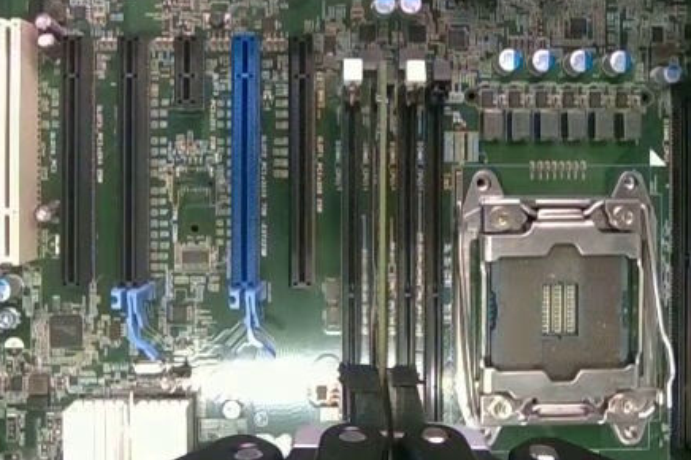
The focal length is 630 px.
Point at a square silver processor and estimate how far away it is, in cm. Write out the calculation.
Position in the image: (561, 351)
Edge pixels: (563, 422), (566, 198)
Apparent span = sqrt((566 - 563)^2 + (422 - 198)^2) = 224 px
Actual span: about 8.2 cm
Depth = focal length * actual span / apparent span = 630 * 8.2 / 224 = 23.1 cm
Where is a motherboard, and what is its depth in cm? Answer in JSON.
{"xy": [262, 161], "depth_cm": 23.0}
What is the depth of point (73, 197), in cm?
22.5
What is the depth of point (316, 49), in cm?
23.1
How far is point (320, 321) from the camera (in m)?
0.231
